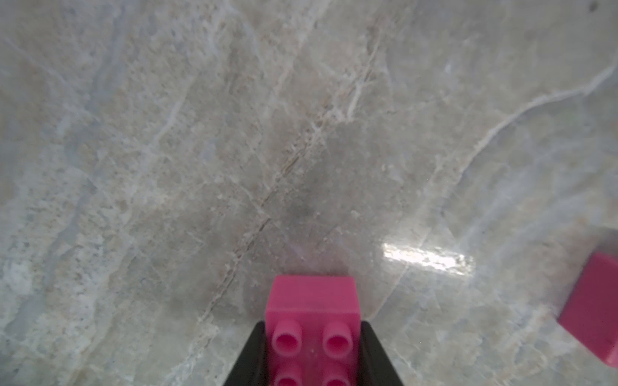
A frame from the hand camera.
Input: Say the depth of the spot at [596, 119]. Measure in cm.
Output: Its depth is about 8 cm.
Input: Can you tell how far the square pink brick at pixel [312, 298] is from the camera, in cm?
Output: I'd say 9 cm.
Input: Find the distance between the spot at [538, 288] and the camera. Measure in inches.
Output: 4 in, roughly.
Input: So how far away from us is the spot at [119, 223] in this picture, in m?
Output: 0.10 m.
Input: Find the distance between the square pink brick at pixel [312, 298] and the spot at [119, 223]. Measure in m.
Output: Around 0.08 m, point to point.
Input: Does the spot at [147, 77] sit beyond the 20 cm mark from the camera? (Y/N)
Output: N
